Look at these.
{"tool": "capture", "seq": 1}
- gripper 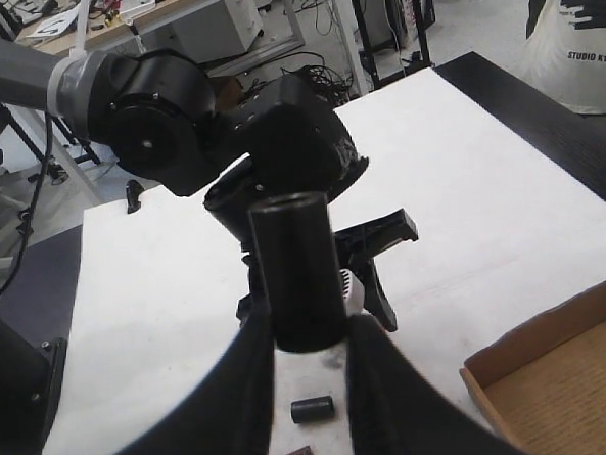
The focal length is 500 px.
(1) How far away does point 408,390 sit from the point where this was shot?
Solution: About 8.4 centimeters from the camera.
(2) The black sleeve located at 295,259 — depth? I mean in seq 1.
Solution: Roughly 11.0 centimeters.
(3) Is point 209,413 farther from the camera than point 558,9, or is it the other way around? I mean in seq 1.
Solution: Point 558,9, by depth.
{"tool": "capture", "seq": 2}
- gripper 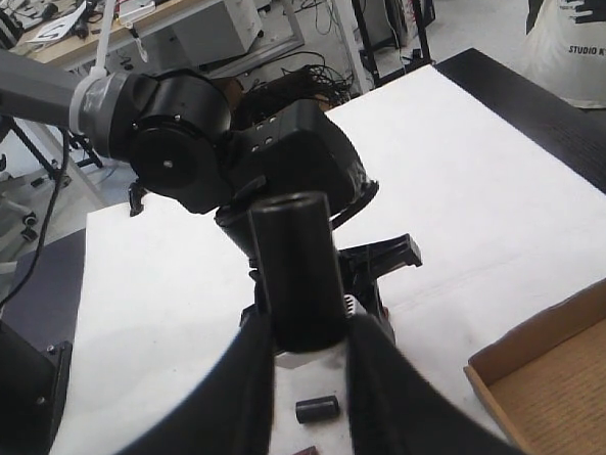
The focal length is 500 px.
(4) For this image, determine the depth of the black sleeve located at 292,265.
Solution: It's roughly 11.4 centimeters from the lens.
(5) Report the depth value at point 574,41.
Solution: I'd say 132.8 centimeters.
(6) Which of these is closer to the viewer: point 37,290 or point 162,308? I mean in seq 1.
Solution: Looks like point 162,308.
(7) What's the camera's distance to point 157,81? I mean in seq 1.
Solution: Around 30.7 centimeters.
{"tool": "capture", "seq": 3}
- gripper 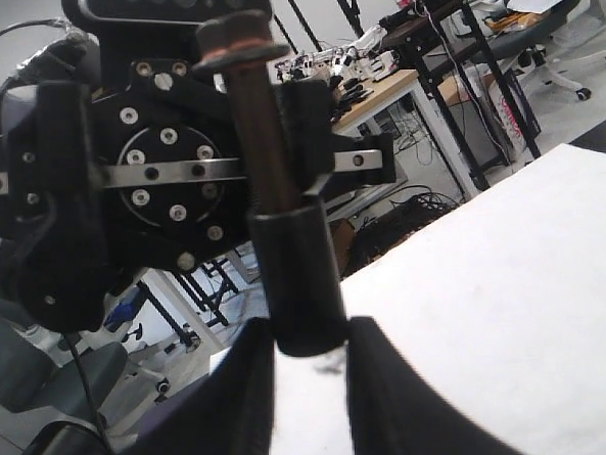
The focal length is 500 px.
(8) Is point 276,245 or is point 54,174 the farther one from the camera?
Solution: Farther: point 54,174
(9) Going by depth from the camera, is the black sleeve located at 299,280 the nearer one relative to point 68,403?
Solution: yes
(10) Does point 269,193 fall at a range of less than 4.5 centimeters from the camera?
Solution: no
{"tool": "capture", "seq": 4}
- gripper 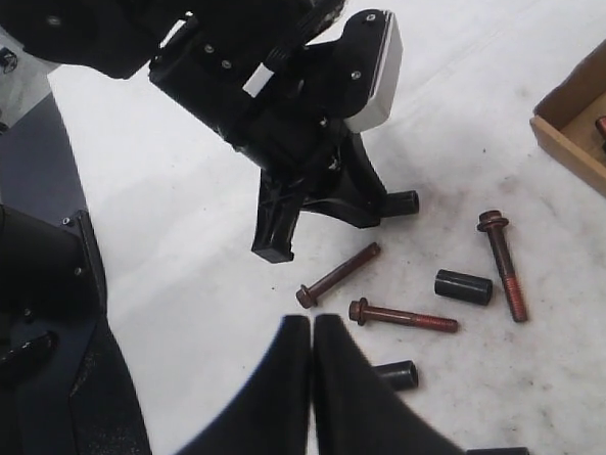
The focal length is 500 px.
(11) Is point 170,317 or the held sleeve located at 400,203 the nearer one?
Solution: Closer: the held sleeve located at 400,203
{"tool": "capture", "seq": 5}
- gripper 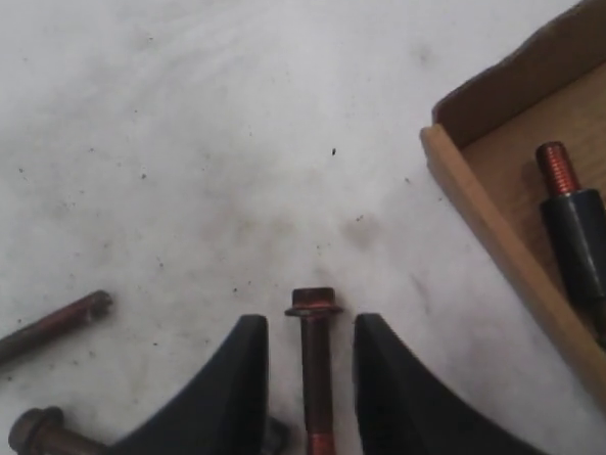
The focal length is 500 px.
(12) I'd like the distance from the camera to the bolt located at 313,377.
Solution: I'd estimate 16.8 centimeters.
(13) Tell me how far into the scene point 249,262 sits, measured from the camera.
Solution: Maybe 19.1 centimeters.
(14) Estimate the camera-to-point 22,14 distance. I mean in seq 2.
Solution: Estimated at 212.0 centimeters.
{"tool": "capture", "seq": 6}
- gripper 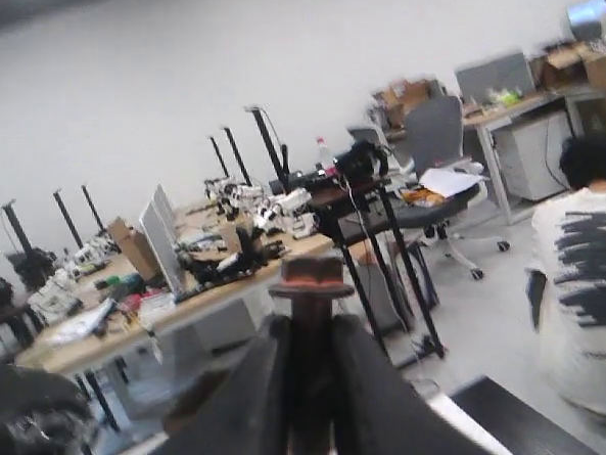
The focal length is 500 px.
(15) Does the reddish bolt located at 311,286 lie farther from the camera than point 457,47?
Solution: no
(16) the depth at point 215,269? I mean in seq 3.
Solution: It's 311.3 centimeters away.
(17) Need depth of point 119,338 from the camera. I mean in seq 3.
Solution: 238.2 centimeters.
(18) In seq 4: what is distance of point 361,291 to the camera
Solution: Approximately 37.5 centimeters.
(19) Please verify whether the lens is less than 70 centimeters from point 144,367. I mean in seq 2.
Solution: yes
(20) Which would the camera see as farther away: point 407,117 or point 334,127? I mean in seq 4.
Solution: It would be point 407,117.
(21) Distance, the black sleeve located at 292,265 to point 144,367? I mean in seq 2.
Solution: Estimated: 47.6 centimeters.
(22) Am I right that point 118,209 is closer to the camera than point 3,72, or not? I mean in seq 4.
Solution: yes
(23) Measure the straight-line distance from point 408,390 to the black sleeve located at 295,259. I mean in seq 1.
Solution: Looks like 3.7 centimeters.
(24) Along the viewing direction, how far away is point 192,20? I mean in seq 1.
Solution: 295.4 centimeters from the camera.
